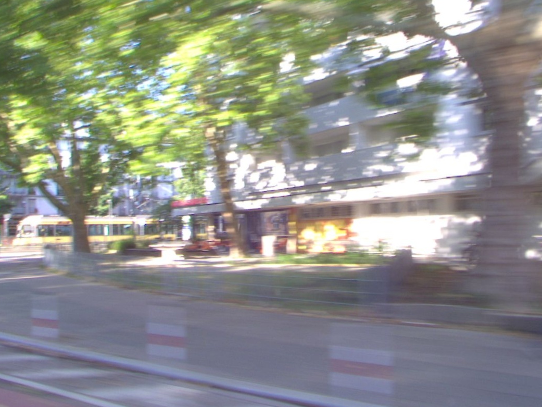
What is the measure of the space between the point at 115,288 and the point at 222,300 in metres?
4.38

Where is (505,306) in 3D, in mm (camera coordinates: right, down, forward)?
(3282, 1383, 7119)

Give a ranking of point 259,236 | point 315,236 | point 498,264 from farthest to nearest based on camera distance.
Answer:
point 259,236 > point 315,236 > point 498,264

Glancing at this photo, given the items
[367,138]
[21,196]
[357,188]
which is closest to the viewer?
[357,188]

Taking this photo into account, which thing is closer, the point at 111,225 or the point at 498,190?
the point at 498,190

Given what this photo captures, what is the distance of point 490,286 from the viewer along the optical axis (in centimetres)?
743

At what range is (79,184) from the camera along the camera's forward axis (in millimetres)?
28664

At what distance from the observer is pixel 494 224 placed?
7360 millimetres

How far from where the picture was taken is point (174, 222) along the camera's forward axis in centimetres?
4171

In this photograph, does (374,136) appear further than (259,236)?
No

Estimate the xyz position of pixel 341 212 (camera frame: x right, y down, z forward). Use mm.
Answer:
(3823, 498, 27891)

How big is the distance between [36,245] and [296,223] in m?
29.7

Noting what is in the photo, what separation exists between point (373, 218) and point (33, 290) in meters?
17.1

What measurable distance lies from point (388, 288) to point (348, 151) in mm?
19599

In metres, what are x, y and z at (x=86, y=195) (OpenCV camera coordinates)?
(-10.45, -0.42, 28.81)

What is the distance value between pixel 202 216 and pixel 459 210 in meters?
25.8

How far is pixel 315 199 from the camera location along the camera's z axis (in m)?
26.6

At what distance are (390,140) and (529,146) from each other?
19827 millimetres

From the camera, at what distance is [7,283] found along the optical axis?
1535cm

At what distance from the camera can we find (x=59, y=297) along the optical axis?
11912 mm

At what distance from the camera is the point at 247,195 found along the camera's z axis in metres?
34.9

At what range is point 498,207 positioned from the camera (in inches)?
288

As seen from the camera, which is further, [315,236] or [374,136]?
[315,236]
